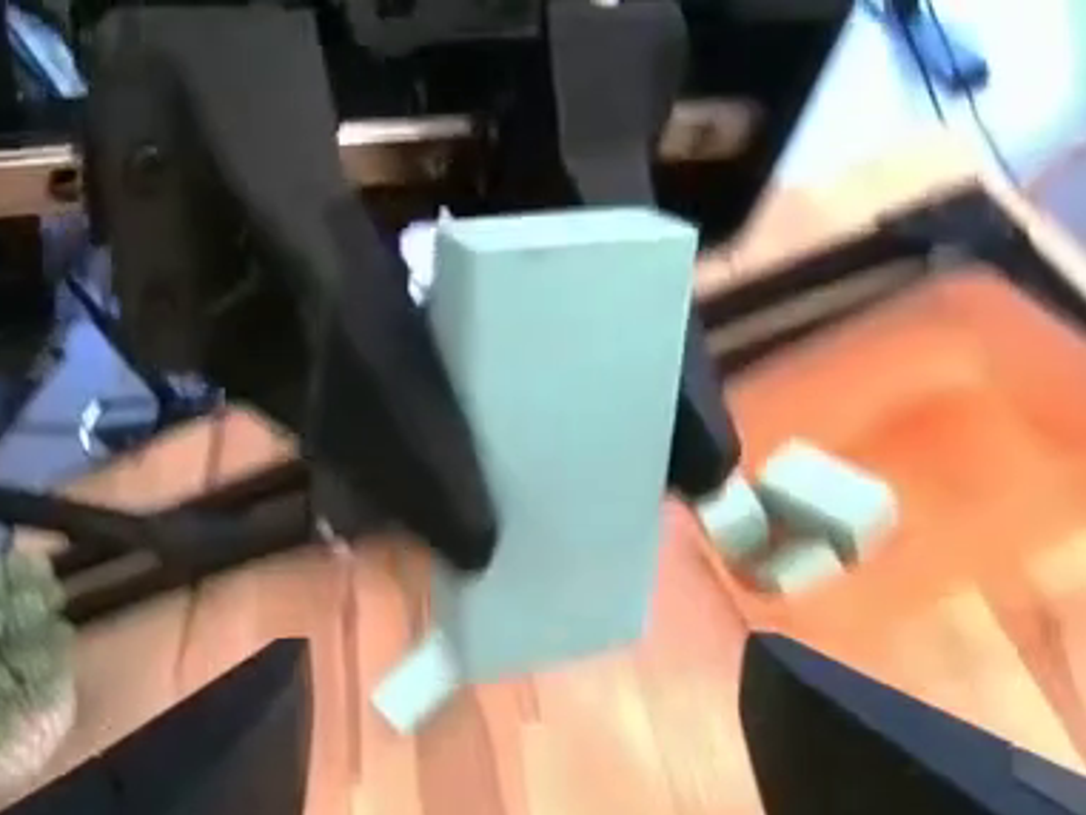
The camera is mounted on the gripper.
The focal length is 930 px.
**Check whether the width of the teal block at pixel (825, 500) is under 9 centimeters. (yes/no)**
Yes

**What's the real length of the teal block at pixel (825, 500), longest dimension?**
Along its longest axis, the teal block at pixel (825, 500) measures 6.5 centimeters.

